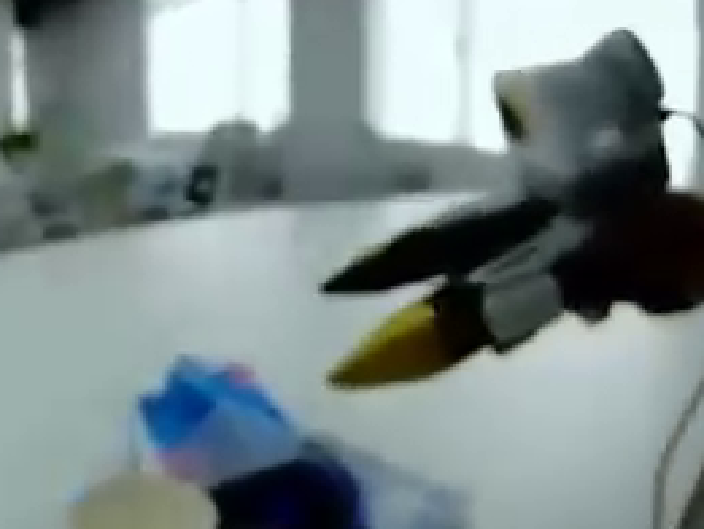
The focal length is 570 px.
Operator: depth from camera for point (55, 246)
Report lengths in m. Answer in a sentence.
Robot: That's 1.11 meters.
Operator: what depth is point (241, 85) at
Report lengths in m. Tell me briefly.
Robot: About 3.94 meters.
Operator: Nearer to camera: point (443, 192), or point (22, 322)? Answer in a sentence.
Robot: Pretty sure it's point (22, 322).
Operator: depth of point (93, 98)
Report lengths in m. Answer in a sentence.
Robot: That's 5.20 meters.
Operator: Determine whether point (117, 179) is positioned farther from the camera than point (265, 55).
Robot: no
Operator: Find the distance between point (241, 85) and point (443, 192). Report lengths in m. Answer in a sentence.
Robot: I'd say 1.79 meters.
